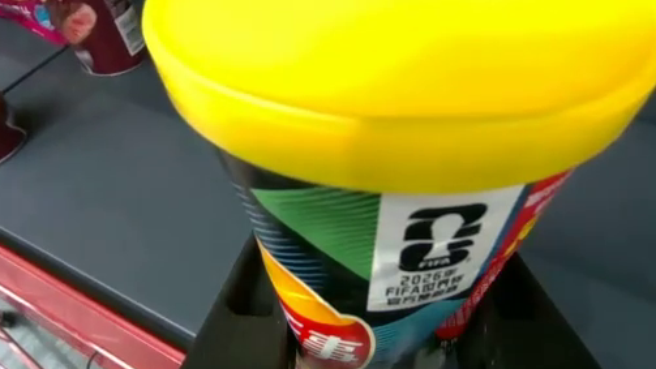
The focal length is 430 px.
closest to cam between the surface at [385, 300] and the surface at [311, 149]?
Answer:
the surface at [311, 149]
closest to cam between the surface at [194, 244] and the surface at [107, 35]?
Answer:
the surface at [194, 244]
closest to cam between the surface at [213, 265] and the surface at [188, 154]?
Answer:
the surface at [213, 265]
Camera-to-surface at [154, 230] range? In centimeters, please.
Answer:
28.2 centimetres
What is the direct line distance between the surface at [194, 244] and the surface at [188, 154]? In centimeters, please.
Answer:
8.1 centimetres
